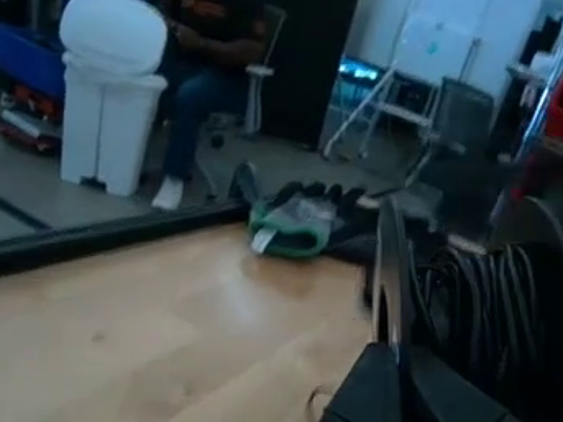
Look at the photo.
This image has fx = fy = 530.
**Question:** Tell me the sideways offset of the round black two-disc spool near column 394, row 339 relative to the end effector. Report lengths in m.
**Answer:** 0.002 metres to the left.

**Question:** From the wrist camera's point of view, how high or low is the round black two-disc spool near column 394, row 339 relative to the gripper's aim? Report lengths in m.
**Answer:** Should be 0.006 metres up.

